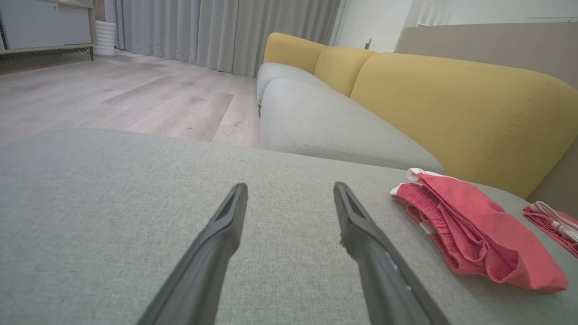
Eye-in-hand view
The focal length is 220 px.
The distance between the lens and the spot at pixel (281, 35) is 252.5 cm.
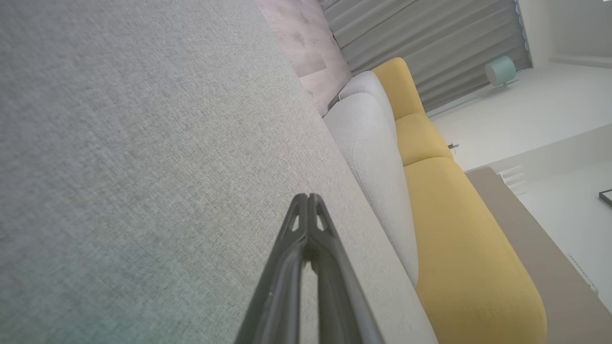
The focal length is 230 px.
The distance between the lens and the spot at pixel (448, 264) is 85.6 cm.
